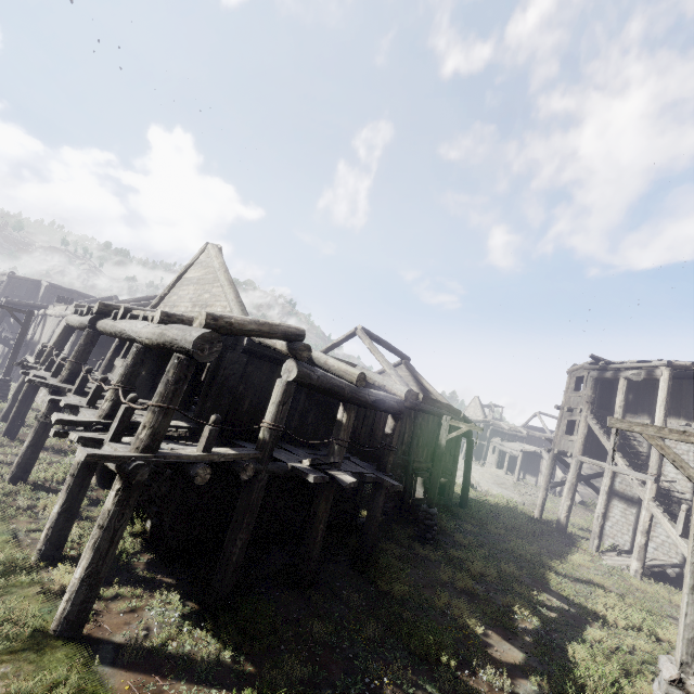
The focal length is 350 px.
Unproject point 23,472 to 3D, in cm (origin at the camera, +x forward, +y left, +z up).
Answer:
(972, 907, -351)

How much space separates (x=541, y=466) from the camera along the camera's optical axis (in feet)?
110

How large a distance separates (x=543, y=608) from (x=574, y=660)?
2239 millimetres

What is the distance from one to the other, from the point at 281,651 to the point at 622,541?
2077 centimetres

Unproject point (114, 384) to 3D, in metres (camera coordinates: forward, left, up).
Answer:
(7.52, 5.04, -0.81)

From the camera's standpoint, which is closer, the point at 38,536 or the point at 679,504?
the point at 38,536

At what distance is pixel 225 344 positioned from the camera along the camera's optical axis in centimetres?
973

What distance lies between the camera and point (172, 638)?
19.1ft

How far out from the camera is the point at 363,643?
683 cm

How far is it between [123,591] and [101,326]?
7043 millimetres

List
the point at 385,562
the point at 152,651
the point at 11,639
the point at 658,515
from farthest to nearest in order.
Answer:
the point at 658,515, the point at 385,562, the point at 152,651, the point at 11,639

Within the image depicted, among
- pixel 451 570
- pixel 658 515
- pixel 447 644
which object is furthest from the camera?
pixel 658 515

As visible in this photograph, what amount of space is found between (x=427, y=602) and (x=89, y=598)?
7461mm

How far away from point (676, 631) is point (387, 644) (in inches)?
385

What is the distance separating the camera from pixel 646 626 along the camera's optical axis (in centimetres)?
1070

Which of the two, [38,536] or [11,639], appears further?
[38,536]

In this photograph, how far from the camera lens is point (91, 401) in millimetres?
8469

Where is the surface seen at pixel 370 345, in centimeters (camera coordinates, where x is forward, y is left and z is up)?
(1877, -126, 9)

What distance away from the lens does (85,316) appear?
12.4 metres

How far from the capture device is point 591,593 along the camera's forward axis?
39.7ft

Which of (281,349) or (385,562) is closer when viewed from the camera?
(281,349)

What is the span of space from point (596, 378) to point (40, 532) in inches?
995

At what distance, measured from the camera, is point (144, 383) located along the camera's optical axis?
1156cm
